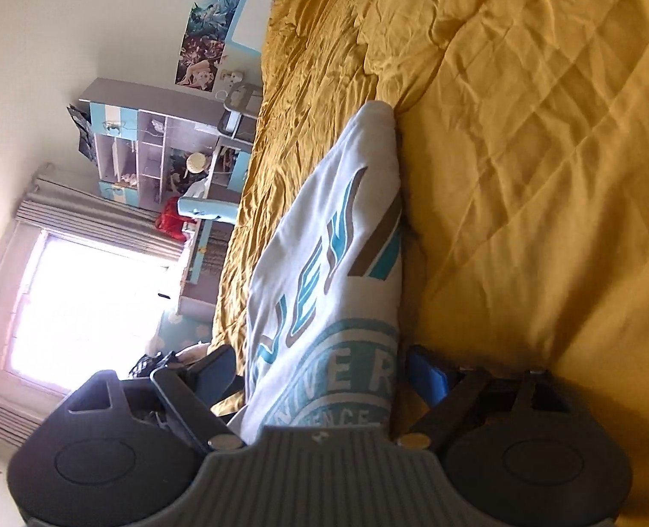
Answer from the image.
Which is farther from the spot the photo was taken from, the point at (389, 177) or the point at (104, 43)? Answer: The point at (104, 43)
The point at (114, 125) and the point at (336, 102): which is further from the camera? Answer: The point at (114, 125)
How do the point at (414, 361) and the point at (121, 355) compare, which is closer to the camera? Answer: The point at (414, 361)
is the camera less than 0.8 meters away from the point at (266, 5)
(yes/no) Answer: No
Checking: how far is the point at (121, 355) from the point at (336, 102)? Answer: 2.75 meters
